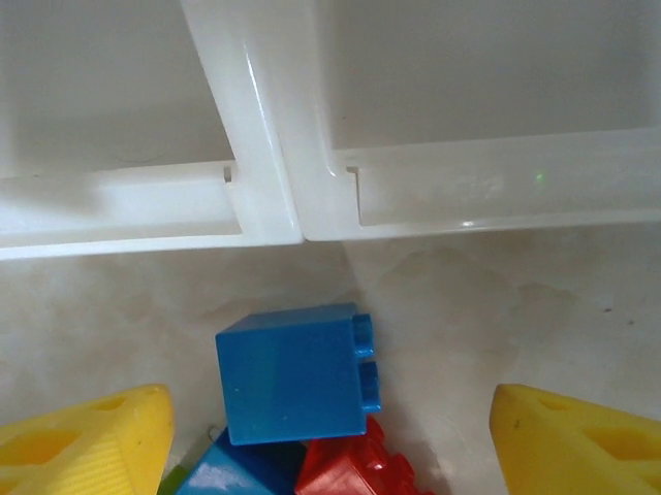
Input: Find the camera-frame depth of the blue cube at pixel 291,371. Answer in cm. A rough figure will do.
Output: 11
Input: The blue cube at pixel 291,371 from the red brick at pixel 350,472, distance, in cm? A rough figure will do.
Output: 3
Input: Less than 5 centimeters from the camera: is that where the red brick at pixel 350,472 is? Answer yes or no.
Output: no
